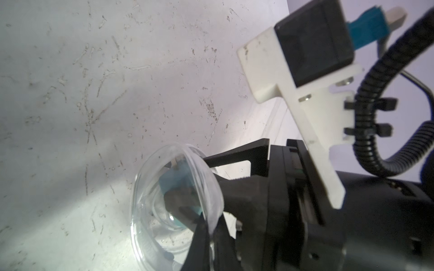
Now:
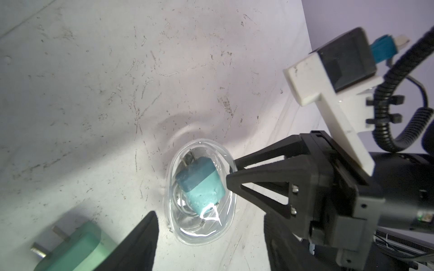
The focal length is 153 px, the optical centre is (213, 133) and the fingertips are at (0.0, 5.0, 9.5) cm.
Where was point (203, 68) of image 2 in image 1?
[183, 64]
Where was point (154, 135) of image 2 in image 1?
[115, 145]
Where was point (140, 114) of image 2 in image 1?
[94, 117]
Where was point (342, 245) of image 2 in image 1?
out of view
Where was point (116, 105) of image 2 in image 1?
[56, 105]
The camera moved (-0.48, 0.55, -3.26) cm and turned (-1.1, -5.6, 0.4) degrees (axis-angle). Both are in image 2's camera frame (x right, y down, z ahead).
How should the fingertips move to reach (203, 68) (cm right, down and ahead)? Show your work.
Same point in image 1: (183, 64)
Lens distortion: small
Without the rotation = (183, 64) rotated by (1.1, 5.6, -0.4) degrees = (198, 62)
Disparity in y = 62 - 68 = -6 px, too small to triangulate
Estimated depth ≈ 21.3 cm
Right of the camera ≈ -1.3 cm
Down from the camera ≈ -8.5 cm
From the fingertips = (right, down, depth) - fingertips = (-1.3, -8.5, 21.3) - (0.0, 5.0, 9.5) = (-1.3, -13.5, 11.8) cm
Would closing now pinch that exact spot? no
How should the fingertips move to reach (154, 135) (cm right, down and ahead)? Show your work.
Same point in image 1: (115, 145)
Lens distortion: small
Without the rotation = (115, 145) rotated by (1.1, 5.6, -0.4) degrees = (135, 142)
Disparity in x = 135 - 154 = -19 px
Pixels from centre = 135 - 213 = -78 px
Depth = (focal length × move right - pixels from centre × move ahead) / disparity = (153 × (-0.48) - (-78) × (-3.26)) / (-19) = (-73.44 - 254.28) / (-19) = -327.72 / (-19) = 17.2 cm
Right of the camera = (x - centre x) × depth / focal length = (154 - 213) × 17.2 / 153 = -6.6 cm
Down from the camera = (y - centre y) × depth / focal length = (135 - 133) × 17.2 / 153 = 0.2 cm
From the fingertips = (right, down, depth) - fingertips = (-6.6, 0.2, 17.2) - (0.0, 5.0, 9.5) = (-6.6, -4.8, 7.7) cm
Would closing now pinch that exact spot? no
